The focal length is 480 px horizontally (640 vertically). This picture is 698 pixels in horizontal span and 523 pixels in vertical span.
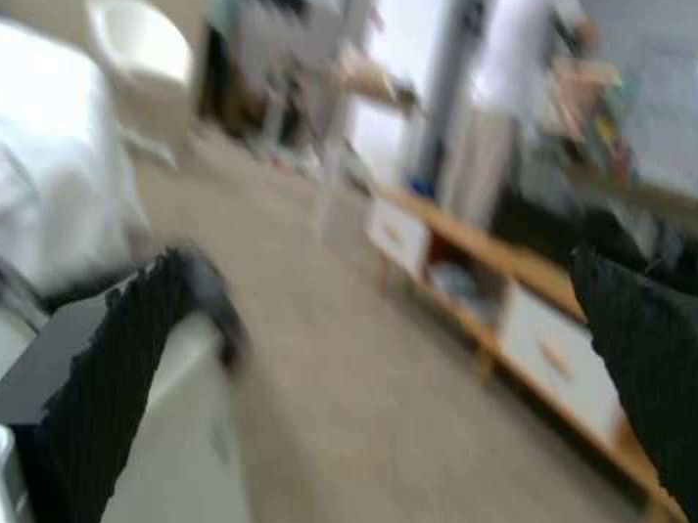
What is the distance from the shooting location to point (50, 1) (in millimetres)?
3409

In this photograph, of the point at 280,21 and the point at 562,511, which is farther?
the point at 280,21

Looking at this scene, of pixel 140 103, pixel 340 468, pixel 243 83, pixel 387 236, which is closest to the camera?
pixel 340 468

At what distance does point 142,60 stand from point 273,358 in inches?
90.59

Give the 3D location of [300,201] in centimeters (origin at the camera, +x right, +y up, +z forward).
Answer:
(-38.2, 34.9, 370.6)

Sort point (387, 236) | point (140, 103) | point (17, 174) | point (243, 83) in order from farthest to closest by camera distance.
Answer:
point (243, 83)
point (140, 103)
point (387, 236)
point (17, 174)

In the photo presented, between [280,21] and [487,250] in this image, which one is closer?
[487,250]

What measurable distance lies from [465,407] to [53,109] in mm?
1418

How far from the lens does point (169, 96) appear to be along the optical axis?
11.077 ft

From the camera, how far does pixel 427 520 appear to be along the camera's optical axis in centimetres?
114.5

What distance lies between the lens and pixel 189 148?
4175 millimetres

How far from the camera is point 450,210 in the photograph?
9.641 ft

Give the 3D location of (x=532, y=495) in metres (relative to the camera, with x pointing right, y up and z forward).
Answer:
(0.523, -0.502, 1.367)

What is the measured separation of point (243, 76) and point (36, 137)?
5.320m

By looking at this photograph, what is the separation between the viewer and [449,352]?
2.075 m

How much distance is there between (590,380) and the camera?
1443 mm

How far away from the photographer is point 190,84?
11.615ft

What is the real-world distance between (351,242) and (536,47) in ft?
4.502

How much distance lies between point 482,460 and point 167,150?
2882 mm

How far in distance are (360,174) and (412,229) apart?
9.240 ft

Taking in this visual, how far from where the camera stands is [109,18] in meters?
3.060

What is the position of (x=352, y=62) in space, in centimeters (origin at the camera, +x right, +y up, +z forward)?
(2.2, 94.9, 303.1)

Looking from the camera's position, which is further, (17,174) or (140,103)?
(140,103)
